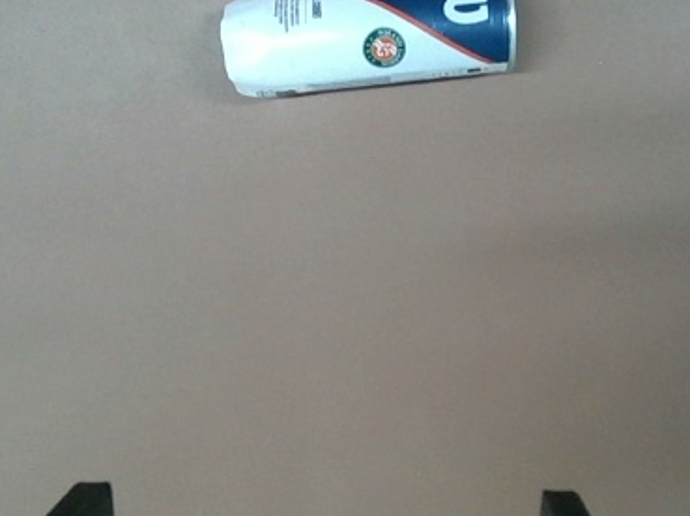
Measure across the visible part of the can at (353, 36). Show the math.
Real span ≈ 20.9 cm
Edges: (222, 51), (514, 18)
Span in the image = √((514 − 222)² + (51 − 18)²) = 294 px
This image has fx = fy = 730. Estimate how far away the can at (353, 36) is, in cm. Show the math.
Depth = focal length × real span / span in the image = 730 × 20.9 / 294 = 51.9 cm
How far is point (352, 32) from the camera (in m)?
0.511
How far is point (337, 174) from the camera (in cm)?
60.9
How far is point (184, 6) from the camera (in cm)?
57.8
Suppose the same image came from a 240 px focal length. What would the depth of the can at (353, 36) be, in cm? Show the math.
Depth = focal length × real span / span in the image = 240 × 20.9 / 294 = 17.1 cm
